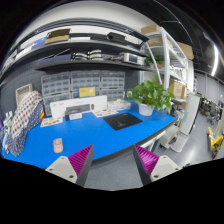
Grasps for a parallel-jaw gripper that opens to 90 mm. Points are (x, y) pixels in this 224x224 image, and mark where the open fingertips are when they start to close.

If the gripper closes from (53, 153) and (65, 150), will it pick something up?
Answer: No

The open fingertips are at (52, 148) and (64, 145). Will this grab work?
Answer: Yes

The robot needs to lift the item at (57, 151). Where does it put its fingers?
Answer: [[51, 147], [65, 144]]

